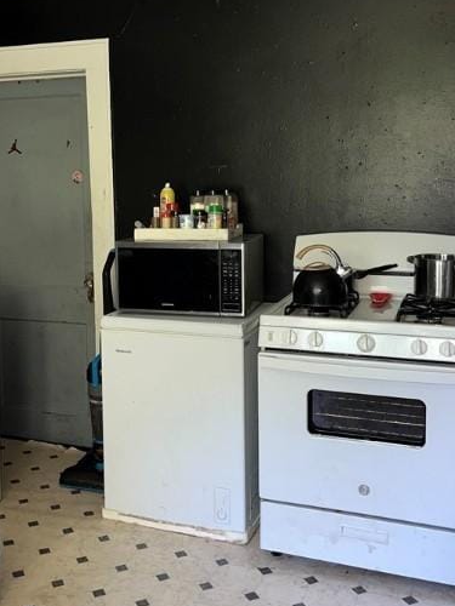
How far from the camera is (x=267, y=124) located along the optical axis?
3133 millimetres

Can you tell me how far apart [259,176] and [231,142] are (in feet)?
0.63

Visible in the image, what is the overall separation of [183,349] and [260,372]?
347 mm

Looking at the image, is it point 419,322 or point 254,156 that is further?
point 254,156

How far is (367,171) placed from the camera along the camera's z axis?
3.03 meters

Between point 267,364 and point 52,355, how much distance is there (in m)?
1.55

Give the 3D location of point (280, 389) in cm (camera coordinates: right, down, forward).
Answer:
(18, 30, 264)

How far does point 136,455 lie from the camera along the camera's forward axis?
9.83 feet

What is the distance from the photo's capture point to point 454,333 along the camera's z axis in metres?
2.40

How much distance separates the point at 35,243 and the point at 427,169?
1.92 metres

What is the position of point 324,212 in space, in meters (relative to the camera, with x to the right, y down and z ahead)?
(0.40, -0.38, 3.12)

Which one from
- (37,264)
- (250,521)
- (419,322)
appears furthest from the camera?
(37,264)

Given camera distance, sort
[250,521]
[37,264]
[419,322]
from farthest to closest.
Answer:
[37,264] > [250,521] > [419,322]

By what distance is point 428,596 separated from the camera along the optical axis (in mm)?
2586

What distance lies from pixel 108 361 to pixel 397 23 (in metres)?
1.76

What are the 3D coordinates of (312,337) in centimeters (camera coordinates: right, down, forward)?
(29, 12, 256)

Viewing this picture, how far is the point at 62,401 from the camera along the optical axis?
3817 millimetres

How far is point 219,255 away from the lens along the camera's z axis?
9.38 feet

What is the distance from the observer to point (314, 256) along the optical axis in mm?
3082

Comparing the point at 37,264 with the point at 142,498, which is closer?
the point at 142,498

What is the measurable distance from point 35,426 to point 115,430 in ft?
3.45

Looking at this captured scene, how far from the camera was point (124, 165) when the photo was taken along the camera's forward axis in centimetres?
336

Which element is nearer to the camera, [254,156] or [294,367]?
[294,367]
